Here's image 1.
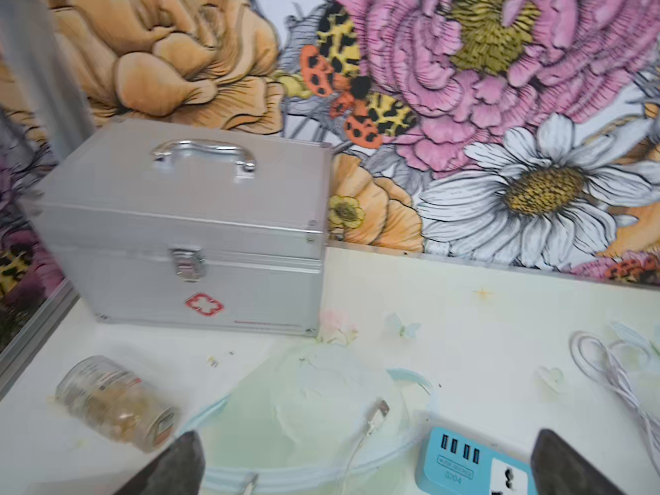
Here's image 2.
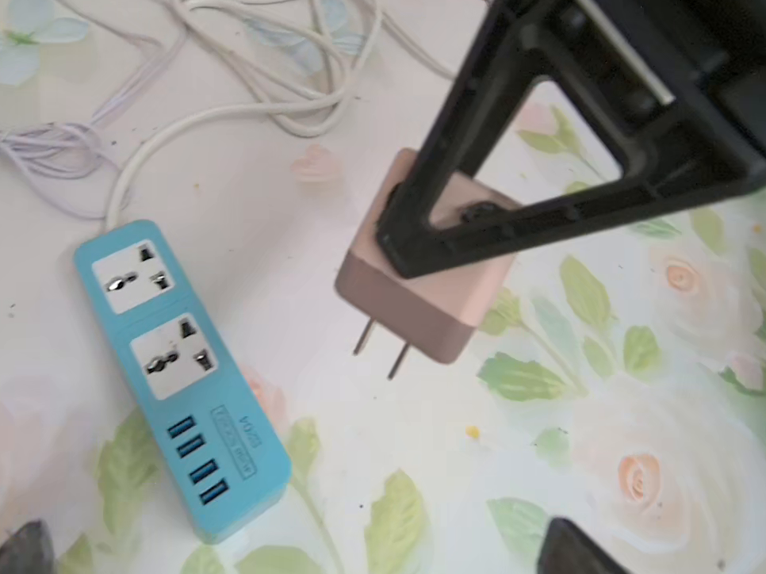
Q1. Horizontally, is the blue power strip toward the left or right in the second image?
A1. left

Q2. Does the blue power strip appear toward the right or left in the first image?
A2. right

